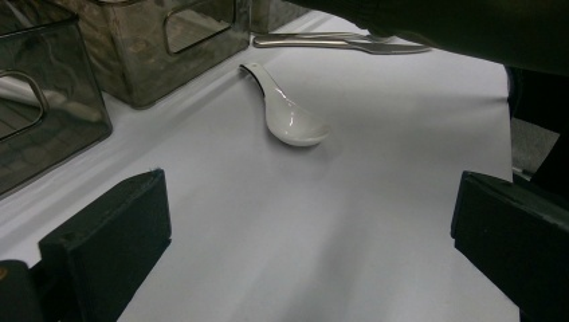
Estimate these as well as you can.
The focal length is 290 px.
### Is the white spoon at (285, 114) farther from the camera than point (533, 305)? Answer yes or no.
yes

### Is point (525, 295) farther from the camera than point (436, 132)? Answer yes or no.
no

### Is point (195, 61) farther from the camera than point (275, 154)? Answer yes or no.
yes

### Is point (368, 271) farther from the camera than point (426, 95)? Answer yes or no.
no

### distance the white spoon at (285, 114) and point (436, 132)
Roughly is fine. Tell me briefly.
My estimate is 13 cm.

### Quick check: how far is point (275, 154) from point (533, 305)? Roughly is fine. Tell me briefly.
Straight line: 16 cm.

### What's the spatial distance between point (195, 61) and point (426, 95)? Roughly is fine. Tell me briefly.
Around 22 cm, point to point.

